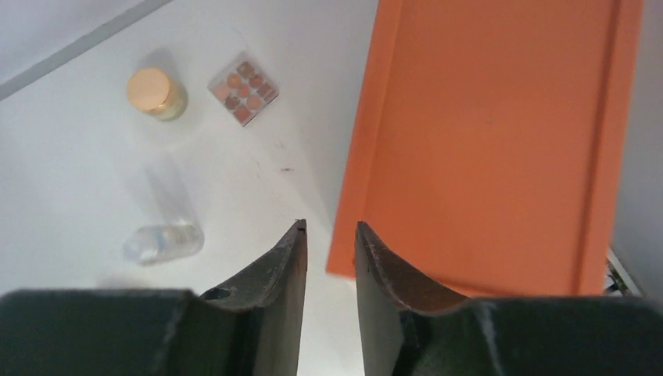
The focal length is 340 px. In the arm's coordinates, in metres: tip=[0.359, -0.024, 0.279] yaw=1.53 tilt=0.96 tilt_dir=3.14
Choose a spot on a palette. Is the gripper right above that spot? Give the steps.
Palette: pixel (242, 88)
Going straight down, the gripper lands at: (336, 222)
Offset right in the picture ~ -0.133 m
Offset up in the picture ~ 0.168 m
Picture right, in the arm's axes = (cos(yaw), sin(yaw)) = (cos(1.53), sin(1.53)) = (0.041, 0.999)
Picture up, in the arm's axes = (-sin(yaw), cos(yaw)) = (-0.999, 0.041)
Move = offset right * picture right + offset up * picture up = -0.133 * (0.041, 0.999) + 0.168 * (-0.999, 0.041) = (-0.173, -0.126) m
Target = tip + move = (0.359, -0.024) + (-0.173, -0.126) = (0.186, -0.150) m
Length of the move = sqrt((-0.173)**2 + (-0.126)**2) = 0.214 m
Lined up (within 0.02 m)? 0.214 >= 0.02, so no
